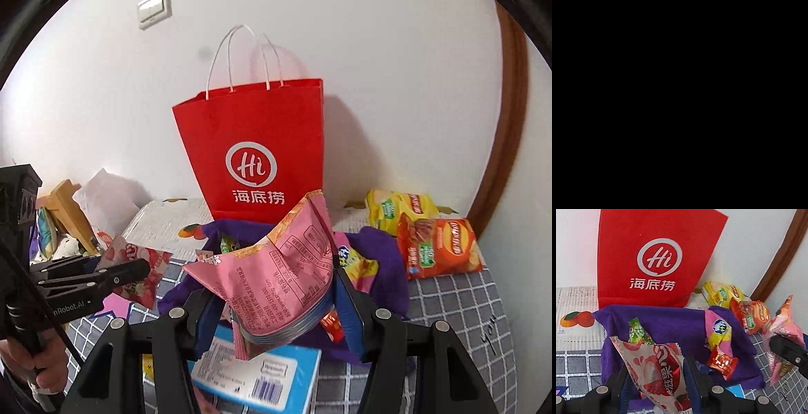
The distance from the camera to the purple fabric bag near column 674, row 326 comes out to 37.3 centimeters.
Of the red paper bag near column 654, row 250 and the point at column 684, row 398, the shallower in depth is the point at column 684, row 398.
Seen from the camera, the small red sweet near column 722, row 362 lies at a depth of 31.8 centimeters.
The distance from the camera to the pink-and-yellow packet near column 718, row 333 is 34.3 centimeters.
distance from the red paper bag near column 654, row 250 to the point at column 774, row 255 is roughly 60.7 centimeters
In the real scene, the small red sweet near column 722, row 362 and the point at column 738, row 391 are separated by 8.2 centimeters, point to point.
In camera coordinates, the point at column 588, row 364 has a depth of 23.5 centimeters.
